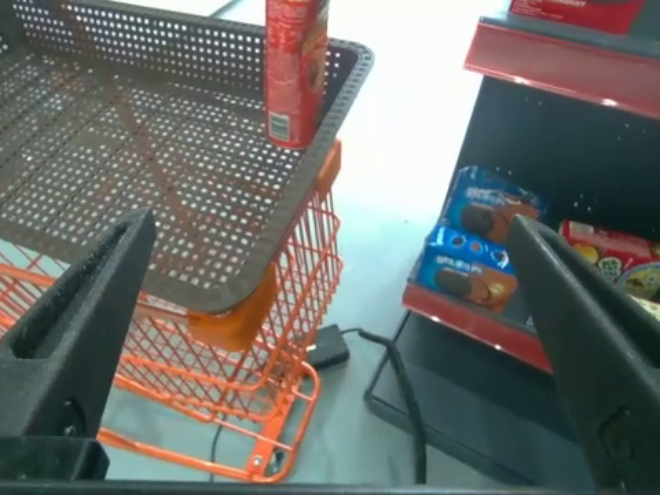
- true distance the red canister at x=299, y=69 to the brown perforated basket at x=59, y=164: 0.270 m
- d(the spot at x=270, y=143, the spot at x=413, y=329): 0.761 m
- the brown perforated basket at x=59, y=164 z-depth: 0.461 m
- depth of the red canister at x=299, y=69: 0.419 m
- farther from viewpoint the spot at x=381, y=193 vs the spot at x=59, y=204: the spot at x=381, y=193
